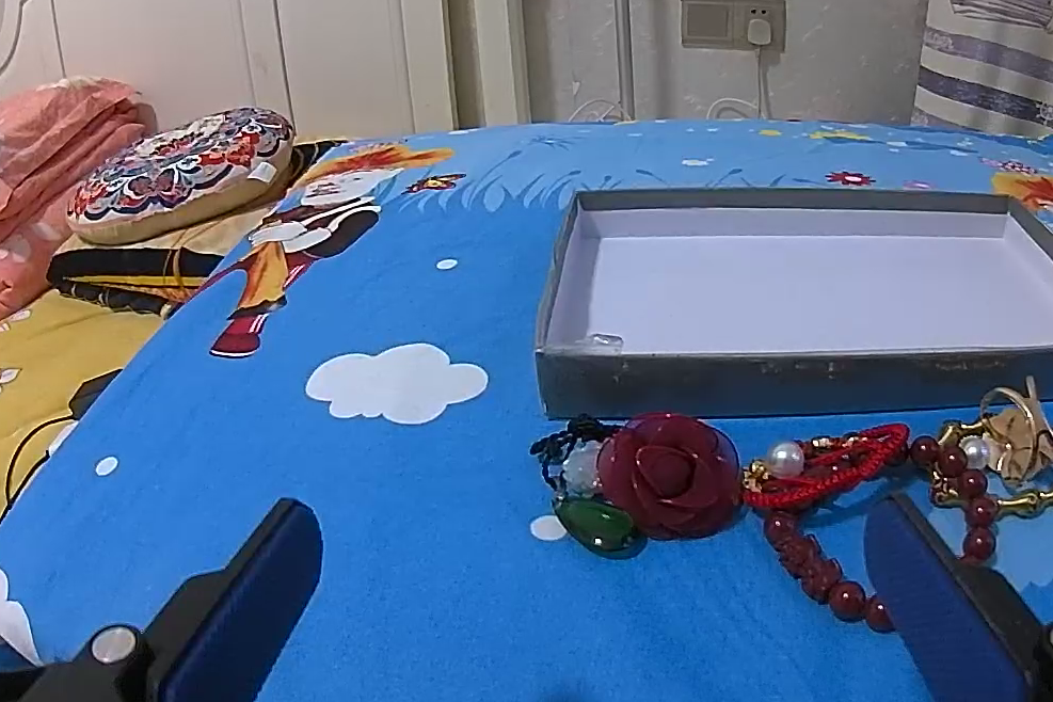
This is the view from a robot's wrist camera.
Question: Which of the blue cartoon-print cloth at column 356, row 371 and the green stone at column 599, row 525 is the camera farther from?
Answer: blue cartoon-print cloth

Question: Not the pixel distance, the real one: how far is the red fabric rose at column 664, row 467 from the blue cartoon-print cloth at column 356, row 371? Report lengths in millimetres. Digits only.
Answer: 167

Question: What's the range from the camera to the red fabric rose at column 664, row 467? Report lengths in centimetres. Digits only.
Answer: 21

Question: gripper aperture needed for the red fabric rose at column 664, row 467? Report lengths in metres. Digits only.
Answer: 0.05

